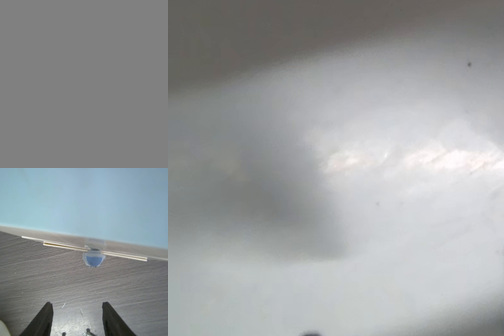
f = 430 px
### Compute the depth of pixel (381, 38) in camera coordinates.
8.4cm.

### What's the distance to pixel (215, 265) from the camera position?
11.5cm or so.

### Is pixel (449, 32) further back in the scene than pixel (403, 305)?
No

### Give me the range from the camera to pixel (169, 313).
About 12.3cm from the camera.

